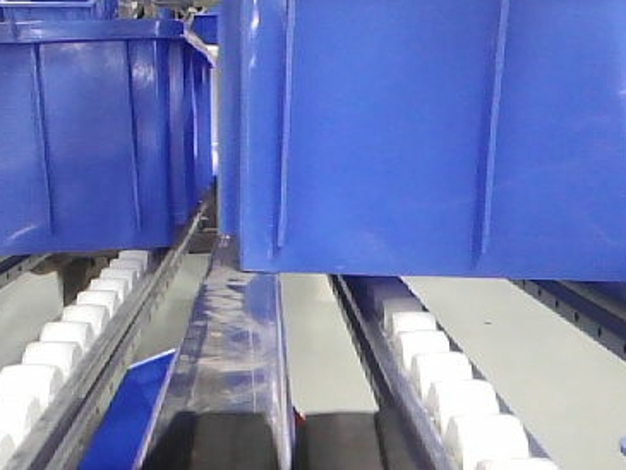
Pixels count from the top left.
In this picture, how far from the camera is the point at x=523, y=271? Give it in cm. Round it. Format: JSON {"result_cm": 45}
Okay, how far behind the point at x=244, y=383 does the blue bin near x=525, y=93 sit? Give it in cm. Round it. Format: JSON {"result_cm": 12}
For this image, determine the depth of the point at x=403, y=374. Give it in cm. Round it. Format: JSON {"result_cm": 39}
